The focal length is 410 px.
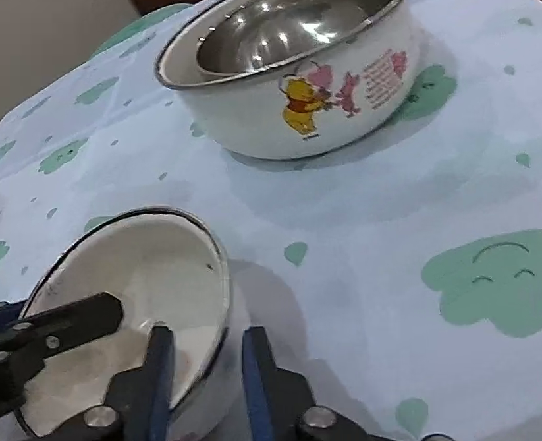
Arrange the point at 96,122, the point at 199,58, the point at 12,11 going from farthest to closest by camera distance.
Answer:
the point at 12,11, the point at 96,122, the point at 199,58

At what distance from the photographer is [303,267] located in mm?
175

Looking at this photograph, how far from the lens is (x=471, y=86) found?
20.2 cm

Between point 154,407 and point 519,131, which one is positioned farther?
point 519,131

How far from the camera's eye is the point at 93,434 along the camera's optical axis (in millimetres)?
64

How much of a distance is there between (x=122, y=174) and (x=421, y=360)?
9.65 inches

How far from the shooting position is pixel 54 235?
27.4 centimetres

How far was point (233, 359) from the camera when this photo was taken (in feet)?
0.399

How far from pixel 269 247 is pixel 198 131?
0.437ft

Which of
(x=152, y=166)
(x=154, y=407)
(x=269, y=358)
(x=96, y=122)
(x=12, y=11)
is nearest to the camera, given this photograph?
(x=154, y=407)

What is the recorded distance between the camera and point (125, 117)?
360 millimetres

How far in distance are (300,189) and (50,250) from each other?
18.8 cm

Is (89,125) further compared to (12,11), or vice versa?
(12,11)

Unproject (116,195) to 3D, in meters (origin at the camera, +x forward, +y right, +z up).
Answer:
(0.274, -0.109, 0.018)

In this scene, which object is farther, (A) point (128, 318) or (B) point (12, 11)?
(B) point (12, 11)

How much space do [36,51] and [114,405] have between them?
157.4 cm

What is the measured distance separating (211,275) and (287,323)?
3.6cm

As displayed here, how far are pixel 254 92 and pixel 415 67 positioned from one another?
0.091 metres

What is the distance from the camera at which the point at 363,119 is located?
0.623 ft

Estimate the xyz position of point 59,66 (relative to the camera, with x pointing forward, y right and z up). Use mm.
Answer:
(1358, -809, 621)

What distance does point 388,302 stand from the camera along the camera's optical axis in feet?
0.487

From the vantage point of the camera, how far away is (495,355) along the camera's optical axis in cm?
11.9

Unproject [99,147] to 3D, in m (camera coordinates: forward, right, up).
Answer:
(0.341, -0.154, 0.068)
